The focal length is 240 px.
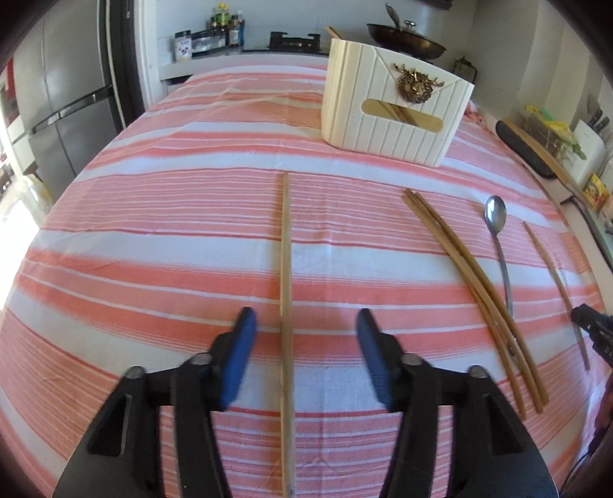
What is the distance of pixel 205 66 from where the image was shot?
1.546ft

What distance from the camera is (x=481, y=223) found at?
19.8 centimetres

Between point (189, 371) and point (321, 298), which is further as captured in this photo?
point (321, 298)

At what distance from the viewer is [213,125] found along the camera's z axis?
254 mm

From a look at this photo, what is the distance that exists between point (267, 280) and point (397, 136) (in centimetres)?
20.7

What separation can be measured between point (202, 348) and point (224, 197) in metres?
0.12

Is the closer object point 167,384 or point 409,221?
point 167,384

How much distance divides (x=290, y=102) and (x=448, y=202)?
279 mm

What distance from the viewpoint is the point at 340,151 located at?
0.785 ft

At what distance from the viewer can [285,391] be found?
10.2 centimetres

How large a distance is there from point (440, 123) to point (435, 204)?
0.10m

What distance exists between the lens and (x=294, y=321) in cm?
12.6

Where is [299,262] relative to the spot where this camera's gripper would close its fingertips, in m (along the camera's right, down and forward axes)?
(-0.003, -0.029, 0.019)

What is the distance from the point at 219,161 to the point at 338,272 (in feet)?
0.51

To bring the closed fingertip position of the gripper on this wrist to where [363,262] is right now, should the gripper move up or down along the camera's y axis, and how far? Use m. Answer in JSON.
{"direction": "up", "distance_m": 0.029}

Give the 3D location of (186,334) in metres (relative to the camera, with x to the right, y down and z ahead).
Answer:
(-0.065, 0.045, 0.113)

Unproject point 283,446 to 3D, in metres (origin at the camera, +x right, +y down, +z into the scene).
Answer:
(-0.010, 0.091, 0.084)

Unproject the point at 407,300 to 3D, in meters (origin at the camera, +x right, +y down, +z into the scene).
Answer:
(0.065, 0.030, 0.139)

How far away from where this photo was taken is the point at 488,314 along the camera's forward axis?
0.13 metres

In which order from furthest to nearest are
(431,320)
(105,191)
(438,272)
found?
(105,191) → (438,272) → (431,320)

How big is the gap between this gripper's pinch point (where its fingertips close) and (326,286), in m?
0.02

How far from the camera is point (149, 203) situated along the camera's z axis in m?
0.17

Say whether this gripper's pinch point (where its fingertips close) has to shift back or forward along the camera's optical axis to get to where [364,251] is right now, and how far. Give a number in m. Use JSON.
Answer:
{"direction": "forward", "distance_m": 0.028}

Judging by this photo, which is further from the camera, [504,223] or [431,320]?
[504,223]

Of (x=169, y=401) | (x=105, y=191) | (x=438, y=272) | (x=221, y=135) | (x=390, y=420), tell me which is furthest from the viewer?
(x=221, y=135)

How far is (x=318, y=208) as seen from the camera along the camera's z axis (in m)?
0.18

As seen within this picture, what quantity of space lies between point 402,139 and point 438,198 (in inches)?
3.00
